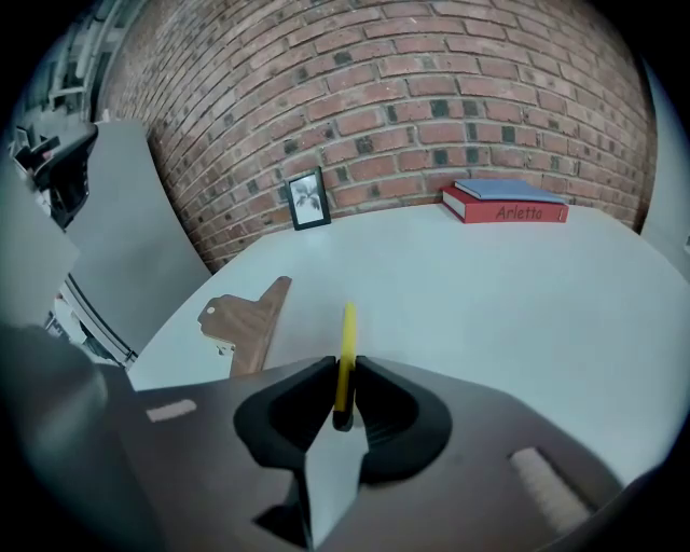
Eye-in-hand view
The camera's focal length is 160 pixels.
Question: Please report the distance between the lens and the spot at 389,199. (in inches) Tell me briefly.
Answer: Maybe 15.9 inches.

Question: Which sits in front relative to the camera, the spot at 264,272 or the spot at 207,174? Tell me briefly.
Answer: Looks like the spot at 264,272.

Question: is the camera less than 13 inches away from the spot at 373,267
Answer: Yes.

Question: Distance of the spot at 421,214 from the lens, in inches? Tell me briefly.
Answer: Approximately 13.1 inches.

Question: What distance is the spot at 337,127 from the camera at, in inches? Tell me briefly.
Answer: Depth: 12.4 inches.

Question: Give me the range from the camera to the spot at 406,235. (in inches) Answer in a sentence.
Answer: The depth is 10.3 inches.

Question: dist the spot at 373,267 to the spot at 389,199, in inches? Tell me briefly.
Answer: Estimated: 11.2 inches.

